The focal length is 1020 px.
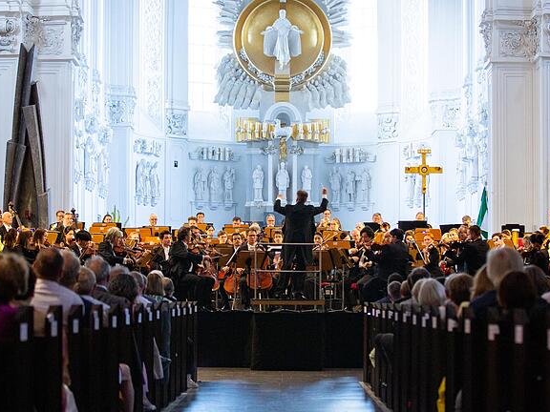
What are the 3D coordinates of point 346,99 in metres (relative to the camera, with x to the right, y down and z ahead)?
(2.54, -3.81, 36.49)

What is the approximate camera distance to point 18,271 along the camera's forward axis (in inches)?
214

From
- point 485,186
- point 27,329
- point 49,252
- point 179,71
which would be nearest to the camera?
point 27,329

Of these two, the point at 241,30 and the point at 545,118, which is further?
the point at 241,30

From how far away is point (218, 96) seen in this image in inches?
1429

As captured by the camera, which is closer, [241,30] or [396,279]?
[396,279]

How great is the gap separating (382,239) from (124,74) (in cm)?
1605

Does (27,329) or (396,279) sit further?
(396,279)

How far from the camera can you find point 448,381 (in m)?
6.50

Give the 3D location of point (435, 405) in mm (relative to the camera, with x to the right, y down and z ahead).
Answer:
(1108, 1378, 7027)

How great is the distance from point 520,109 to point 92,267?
54.0 feet

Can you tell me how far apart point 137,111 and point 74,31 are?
8448mm

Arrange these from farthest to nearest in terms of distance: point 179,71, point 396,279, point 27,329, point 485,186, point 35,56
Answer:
point 179,71, point 485,186, point 35,56, point 396,279, point 27,329

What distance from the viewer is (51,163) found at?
22.4 metres

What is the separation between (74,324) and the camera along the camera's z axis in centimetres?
627

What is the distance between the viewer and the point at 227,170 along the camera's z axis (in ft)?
118

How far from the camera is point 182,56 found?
3454 centimetres

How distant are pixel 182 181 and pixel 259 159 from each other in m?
3.06

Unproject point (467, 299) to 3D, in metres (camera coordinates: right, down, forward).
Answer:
(1.34, 0.66, 7.11)

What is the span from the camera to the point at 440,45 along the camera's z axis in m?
30.9

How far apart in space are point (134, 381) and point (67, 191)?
1506 cm

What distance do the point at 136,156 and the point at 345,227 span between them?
29.2 feet

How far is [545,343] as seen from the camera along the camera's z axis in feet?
16.6
